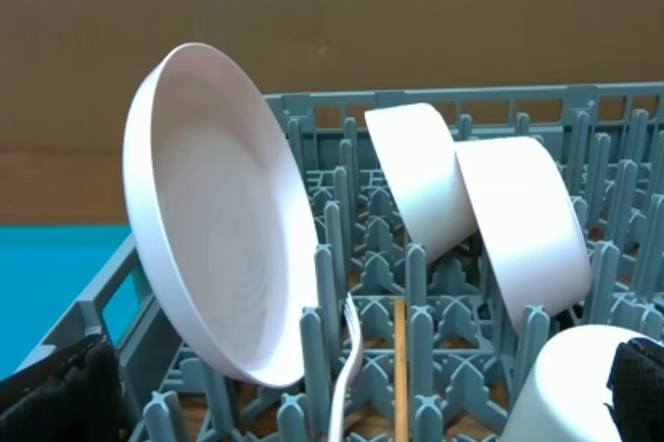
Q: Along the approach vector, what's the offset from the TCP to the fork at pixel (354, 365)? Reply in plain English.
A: Something like 13.7 cm.
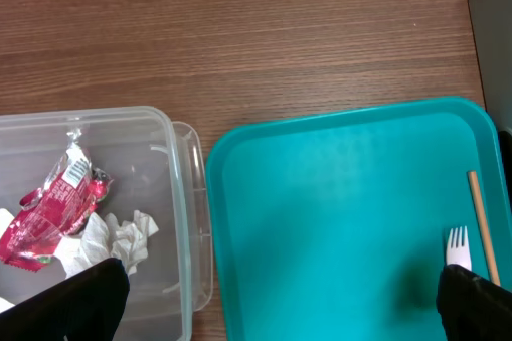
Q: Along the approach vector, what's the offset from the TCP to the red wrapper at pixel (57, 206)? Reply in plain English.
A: Something like 17.7 cm.
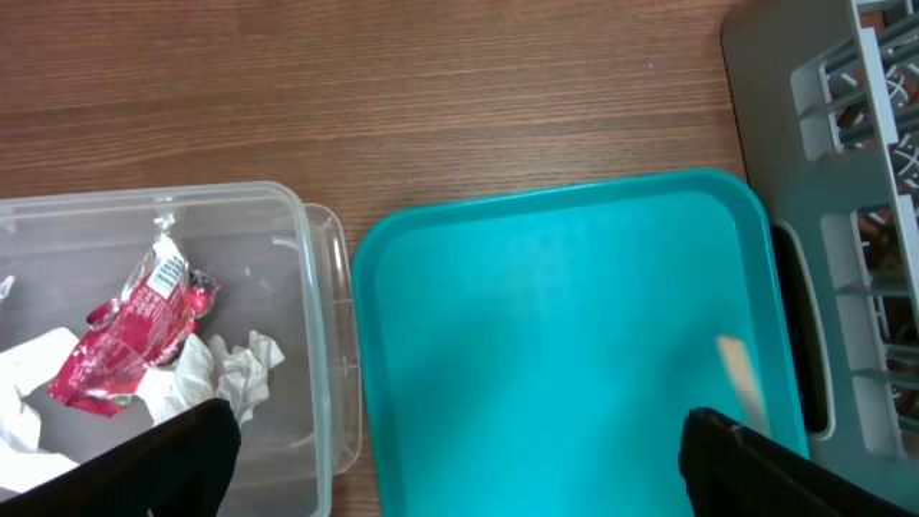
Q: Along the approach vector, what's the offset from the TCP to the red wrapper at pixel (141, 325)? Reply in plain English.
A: Something like 17.7 cm.
